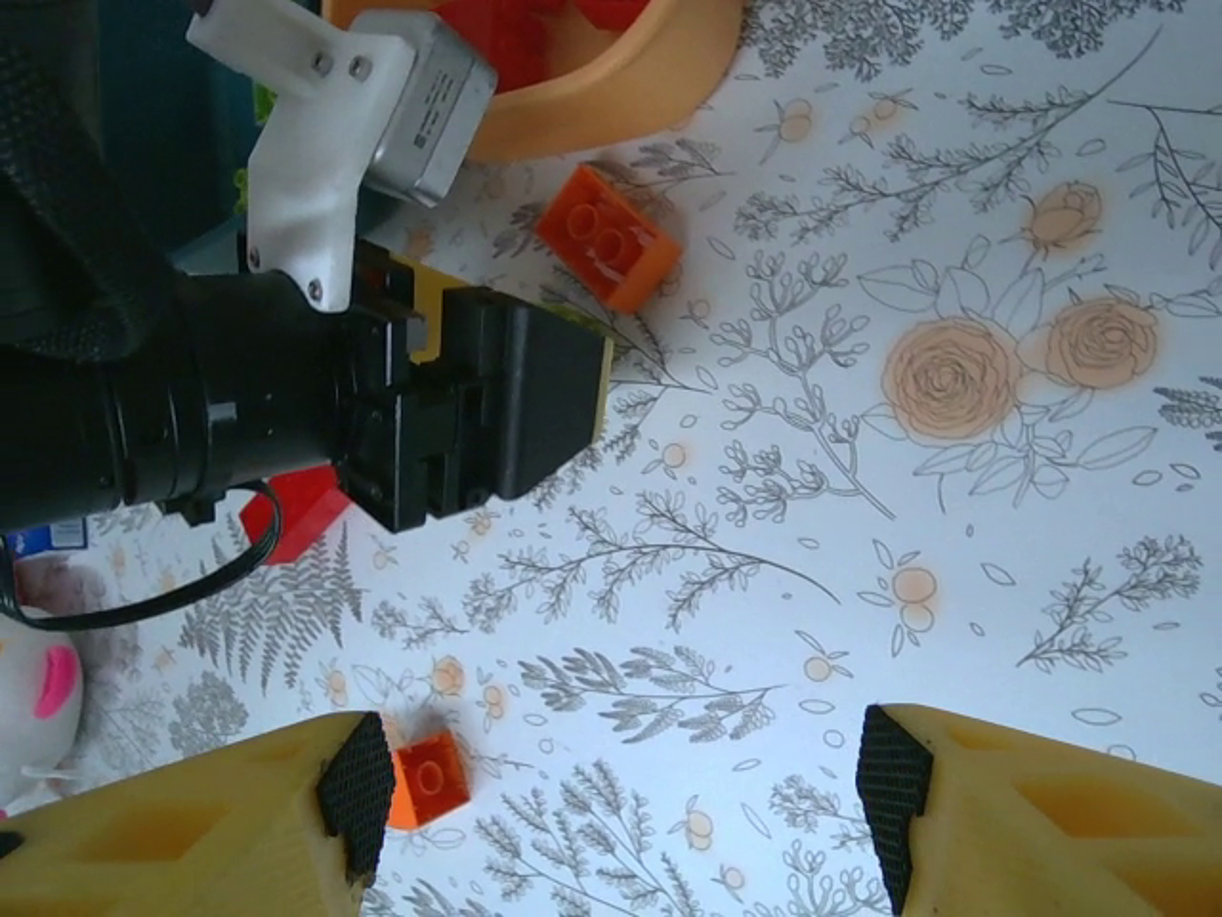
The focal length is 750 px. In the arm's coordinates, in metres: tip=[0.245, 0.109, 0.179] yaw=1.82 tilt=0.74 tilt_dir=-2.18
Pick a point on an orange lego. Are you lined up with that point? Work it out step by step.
Orange lego: at (608, 243)
Where the gripper would land if lowered straight down: (892, 611)
Offset right in the image ≈ -0.087 m
Offset up in the image ≈ 0.132 m
Image right, in the arm's axes = (cos(yaw), sin(yaw)) = (cos(1.82), sin(1.82)) = (-0.247, 0.969)
Image up, in the arm's axes = (-sin(yaw), cos(yaw)) = (-0.969, -0.247)
Move = offset right × image right + offset up × image up = -0.087 × (-0.247, 0.969) + 0.132 × (-0.969, -0.247) = (-0.106, -0.117) m
New position = tip + move = (0.245, 0.109) + (-0.106, -0.117) = (0.139, -0.008) m
Length of the move = √((-0.106)² + (-0.117)²) = 0.158 m
Lined up (within 0.02 m)? 0.158 ≥ 0.02, so no
